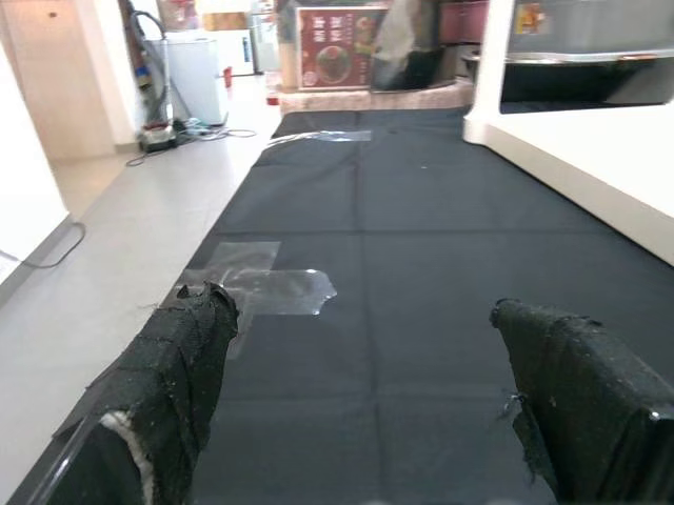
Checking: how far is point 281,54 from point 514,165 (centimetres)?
64.8 centimetres
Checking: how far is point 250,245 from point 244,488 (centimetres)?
21.4 centimetres
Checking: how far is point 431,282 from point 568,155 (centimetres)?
24.9 centimetres
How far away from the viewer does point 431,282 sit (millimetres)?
308 millimetres
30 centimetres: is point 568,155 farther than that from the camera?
yes
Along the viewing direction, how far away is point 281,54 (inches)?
37.4 inches
